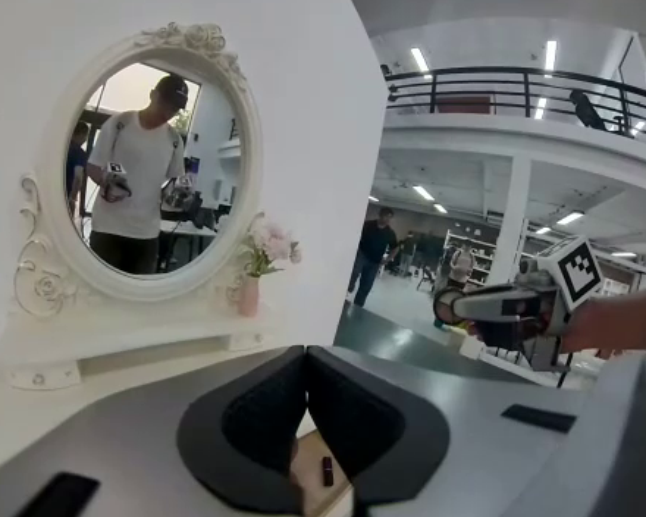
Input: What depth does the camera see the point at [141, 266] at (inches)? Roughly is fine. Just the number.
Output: 18
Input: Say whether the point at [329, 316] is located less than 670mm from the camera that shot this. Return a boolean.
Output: False
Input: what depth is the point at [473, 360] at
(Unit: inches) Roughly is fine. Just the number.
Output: 94
